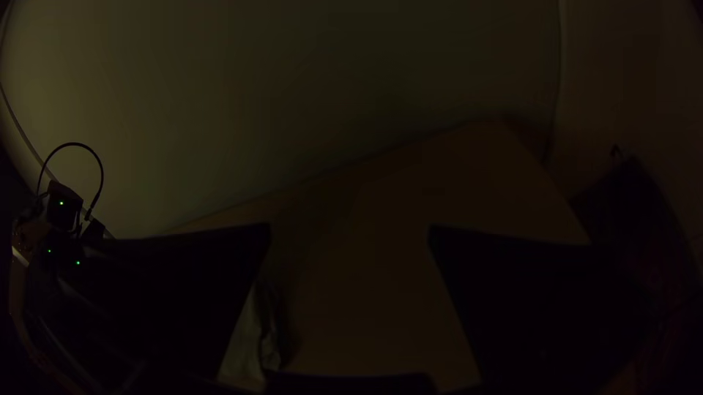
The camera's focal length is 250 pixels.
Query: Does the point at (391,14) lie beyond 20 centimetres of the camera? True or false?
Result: True
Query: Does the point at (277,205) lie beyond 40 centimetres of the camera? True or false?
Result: True
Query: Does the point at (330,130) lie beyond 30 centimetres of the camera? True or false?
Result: True
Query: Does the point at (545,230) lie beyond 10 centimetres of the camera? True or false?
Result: True
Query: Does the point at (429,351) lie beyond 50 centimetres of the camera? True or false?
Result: False
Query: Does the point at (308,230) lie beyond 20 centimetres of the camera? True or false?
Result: True
